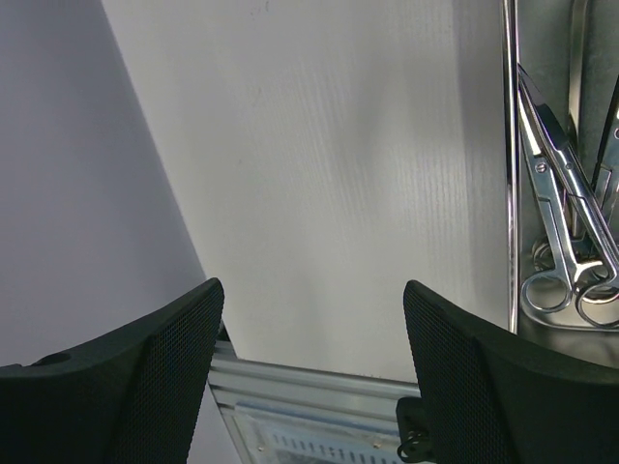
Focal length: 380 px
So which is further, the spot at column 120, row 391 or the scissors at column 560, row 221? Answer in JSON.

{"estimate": "scissors at column 560, row 221"}

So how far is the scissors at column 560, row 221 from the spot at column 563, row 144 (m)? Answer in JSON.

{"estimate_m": 0.043}

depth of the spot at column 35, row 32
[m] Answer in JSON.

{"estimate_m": 0.269}

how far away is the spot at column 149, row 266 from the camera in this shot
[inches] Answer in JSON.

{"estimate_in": 14.1}

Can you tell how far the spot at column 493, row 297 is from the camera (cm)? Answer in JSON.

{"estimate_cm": 25.1}

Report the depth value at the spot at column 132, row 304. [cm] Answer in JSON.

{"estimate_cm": 34.0}

